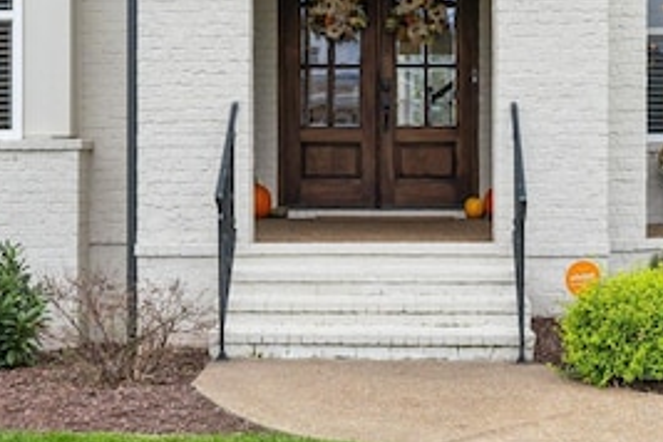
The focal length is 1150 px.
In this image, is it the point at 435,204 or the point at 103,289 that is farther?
the point at 435,204

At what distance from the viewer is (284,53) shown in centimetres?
1069

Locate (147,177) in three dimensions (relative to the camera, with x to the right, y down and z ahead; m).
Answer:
(-1.28, -0.31, 8.11)

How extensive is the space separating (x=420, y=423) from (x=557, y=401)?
867mm

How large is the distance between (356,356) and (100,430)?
201 cm

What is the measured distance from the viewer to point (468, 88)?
35.2 feet

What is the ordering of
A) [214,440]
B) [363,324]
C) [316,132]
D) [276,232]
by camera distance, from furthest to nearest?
[316,132] → [276,232] → [363,324] → [214,440]

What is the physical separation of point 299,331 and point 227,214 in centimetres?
94

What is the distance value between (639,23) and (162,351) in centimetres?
414

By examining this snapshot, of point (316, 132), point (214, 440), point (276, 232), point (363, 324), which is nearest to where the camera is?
point (214, 440)

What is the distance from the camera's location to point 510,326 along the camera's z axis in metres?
7.39

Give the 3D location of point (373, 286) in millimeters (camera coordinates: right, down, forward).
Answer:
(287, 440, 7756)

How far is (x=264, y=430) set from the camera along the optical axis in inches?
223

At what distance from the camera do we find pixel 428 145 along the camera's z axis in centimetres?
1077

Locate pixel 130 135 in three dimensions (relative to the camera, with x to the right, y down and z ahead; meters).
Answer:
(-1.43, -0.62, 8.29)

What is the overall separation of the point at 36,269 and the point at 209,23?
224 centimetres

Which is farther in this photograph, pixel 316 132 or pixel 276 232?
pixel 316 132

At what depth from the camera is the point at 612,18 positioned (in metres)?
8.28

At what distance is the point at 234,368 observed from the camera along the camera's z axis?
7.04 m

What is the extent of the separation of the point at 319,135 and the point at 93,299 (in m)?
3.95

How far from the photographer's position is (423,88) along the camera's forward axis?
10.8 meters

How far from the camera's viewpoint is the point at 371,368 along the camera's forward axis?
6.99 meters

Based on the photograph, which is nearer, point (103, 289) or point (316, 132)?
point (103, 289)
